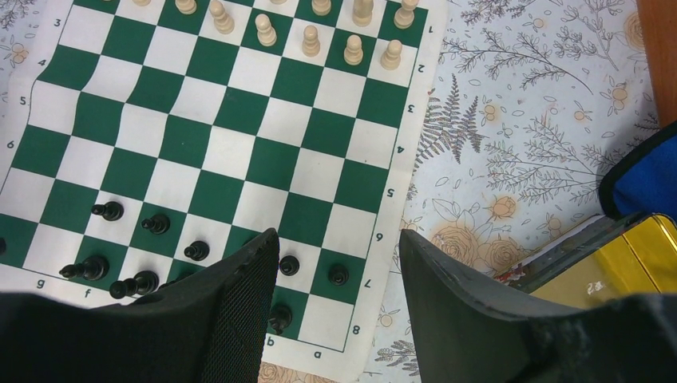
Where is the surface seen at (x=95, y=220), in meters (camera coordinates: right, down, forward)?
(-0.197, 0.020, 0.273)

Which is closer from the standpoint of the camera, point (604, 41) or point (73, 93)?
point (73, 93)

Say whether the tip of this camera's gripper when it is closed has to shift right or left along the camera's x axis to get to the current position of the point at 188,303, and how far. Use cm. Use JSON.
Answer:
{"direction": "left", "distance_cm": 3.1}

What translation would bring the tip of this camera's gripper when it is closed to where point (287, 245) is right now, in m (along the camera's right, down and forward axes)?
(-0.042, 0.021, 0.125)

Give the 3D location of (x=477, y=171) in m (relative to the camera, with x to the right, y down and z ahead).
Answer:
(0.113, -0.020, 0.287)

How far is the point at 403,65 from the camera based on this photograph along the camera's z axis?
294 mm

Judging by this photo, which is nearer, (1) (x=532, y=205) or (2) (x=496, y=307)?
(2) (x=496, y=307)

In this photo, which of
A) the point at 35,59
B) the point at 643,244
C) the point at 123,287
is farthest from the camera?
the point at 35,59

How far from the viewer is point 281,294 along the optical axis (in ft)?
0.89

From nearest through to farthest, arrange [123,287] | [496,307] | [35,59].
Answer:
[496,307], [123,287], [35,59]

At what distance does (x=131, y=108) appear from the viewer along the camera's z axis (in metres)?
0.28

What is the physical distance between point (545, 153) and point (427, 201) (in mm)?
110

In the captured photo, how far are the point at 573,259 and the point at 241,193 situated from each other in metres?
0.24

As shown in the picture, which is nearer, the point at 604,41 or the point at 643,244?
the point at 643,244

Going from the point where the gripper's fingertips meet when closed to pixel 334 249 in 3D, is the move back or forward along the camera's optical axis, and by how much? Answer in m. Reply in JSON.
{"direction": "forward", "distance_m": 0.126}

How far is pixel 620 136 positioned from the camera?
0.29 m

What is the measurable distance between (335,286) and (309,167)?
98mm

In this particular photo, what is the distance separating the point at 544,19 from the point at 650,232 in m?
0.20

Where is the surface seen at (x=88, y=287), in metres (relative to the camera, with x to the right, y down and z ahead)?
(-0.199, 0.072, 0.267)

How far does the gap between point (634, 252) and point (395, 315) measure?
0.20m

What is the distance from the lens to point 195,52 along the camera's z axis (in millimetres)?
290

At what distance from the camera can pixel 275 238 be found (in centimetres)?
13.9

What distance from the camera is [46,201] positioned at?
0.27 meters

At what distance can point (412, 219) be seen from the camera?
11.06 inches

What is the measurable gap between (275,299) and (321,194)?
0.09 m

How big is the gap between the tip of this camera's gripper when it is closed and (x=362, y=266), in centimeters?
13.2

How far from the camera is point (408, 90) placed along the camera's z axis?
0.29 m
